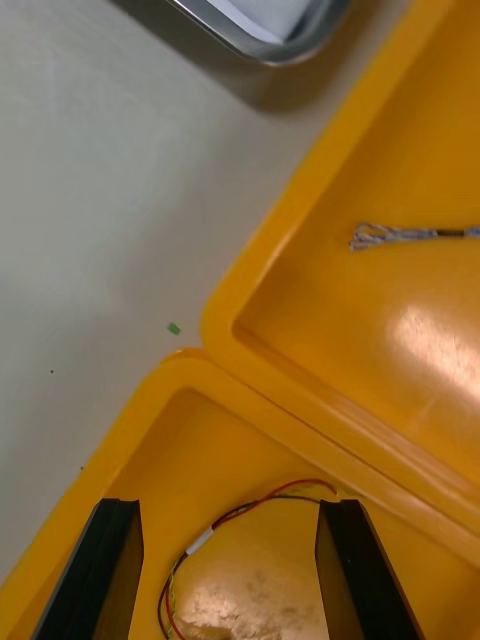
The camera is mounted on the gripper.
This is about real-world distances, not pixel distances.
What's the as-the-crow-flies distance from the point at [133, 496] to the point at [49, 440]? Tell me briefly.
Answer: About 66 millimetres.
Quick one: depth of the point at [442, 495]? Answer in a sentence.
Answer: It's roughly 212 millimetres from the lens.
Distance, the point at [442, 495] to the point at [386, 231]? Tell me briefly.
Answer: 160 millimetres or so.
At what distance from the camera does the point at [147, 96] appear? Answer in a sentence.
Answer: I'd say 239 millimetres.
Tell me the distance from the viewpoint to the point at [89, 214]. Tell me briefly.
Answer: 239 millimetres or so.
